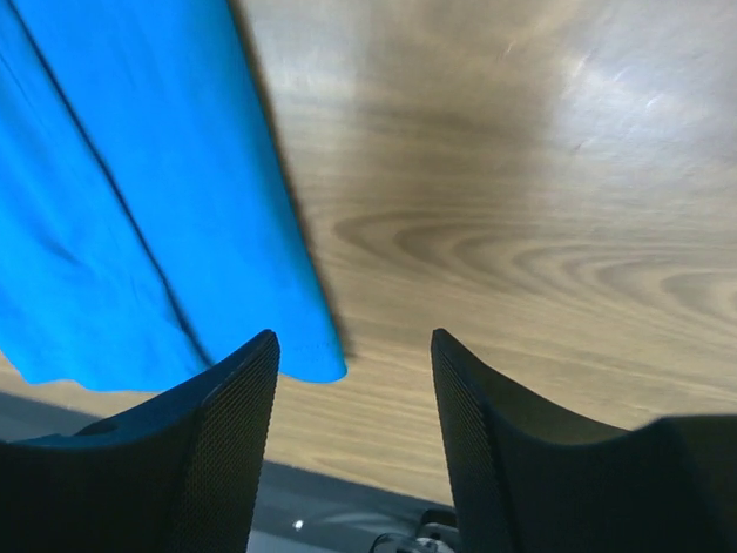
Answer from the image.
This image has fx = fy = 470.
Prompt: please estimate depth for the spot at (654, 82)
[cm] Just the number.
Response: 11.3

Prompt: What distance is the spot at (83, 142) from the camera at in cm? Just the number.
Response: 15.8

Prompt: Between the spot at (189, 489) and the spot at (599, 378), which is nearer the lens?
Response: spot at (189, 489)

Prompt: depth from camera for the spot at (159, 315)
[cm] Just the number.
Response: 20.3

